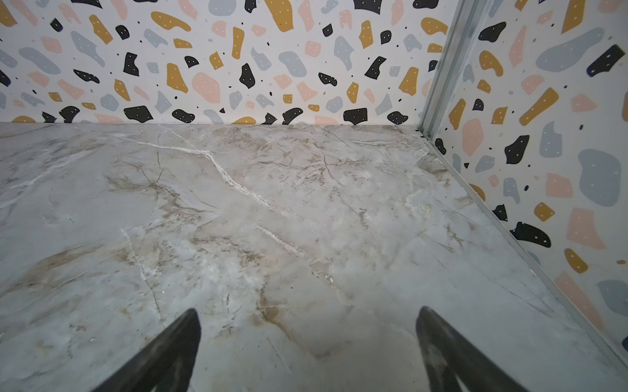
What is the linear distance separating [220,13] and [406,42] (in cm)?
35.5

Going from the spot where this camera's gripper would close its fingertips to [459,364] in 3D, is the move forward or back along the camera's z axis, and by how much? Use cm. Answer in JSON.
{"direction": "back", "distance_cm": 2.5}

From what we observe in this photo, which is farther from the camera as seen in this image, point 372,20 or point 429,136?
point 429,136

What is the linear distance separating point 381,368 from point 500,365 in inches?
3.68

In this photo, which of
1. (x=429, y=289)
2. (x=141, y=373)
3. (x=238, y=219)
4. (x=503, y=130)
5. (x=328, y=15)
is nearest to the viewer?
(x=141, y=373)

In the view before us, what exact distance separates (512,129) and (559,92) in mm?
63

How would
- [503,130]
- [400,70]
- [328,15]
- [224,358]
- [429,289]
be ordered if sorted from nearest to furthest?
[224,358] < [429,289] < [503,130] < [328,15] < [400,70]

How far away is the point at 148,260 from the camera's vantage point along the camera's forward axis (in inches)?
9.07

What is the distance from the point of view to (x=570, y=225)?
0.862ft

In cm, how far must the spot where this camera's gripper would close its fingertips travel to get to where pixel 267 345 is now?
10.9

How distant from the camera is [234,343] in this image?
17.7 centimetres

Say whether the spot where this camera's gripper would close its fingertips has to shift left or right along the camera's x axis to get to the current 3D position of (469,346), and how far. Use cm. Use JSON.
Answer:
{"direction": "right", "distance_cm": 5.2}

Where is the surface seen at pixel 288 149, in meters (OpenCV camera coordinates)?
(-0.036, -0.073, 0.401)

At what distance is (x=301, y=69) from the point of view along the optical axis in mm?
460

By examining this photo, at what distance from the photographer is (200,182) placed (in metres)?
0.33

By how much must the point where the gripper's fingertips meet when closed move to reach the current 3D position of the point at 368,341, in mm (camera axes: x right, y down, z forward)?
(50, 63, 86)

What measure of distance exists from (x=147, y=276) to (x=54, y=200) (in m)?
0.21

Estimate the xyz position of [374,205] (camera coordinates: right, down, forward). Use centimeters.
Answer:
(8.8, 1.6, 29.9)

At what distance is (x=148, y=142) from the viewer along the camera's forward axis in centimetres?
41.1

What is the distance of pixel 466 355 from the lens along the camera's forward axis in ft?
0.22

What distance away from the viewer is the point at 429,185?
333mm

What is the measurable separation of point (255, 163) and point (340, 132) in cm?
19.4

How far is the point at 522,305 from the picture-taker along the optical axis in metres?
0.20

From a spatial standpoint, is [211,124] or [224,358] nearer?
[224,358]

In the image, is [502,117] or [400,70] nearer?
[502,117]

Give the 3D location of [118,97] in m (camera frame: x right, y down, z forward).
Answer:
(-0.416, -0.195, 0.482)

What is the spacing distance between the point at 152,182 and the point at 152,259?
0.14 metres
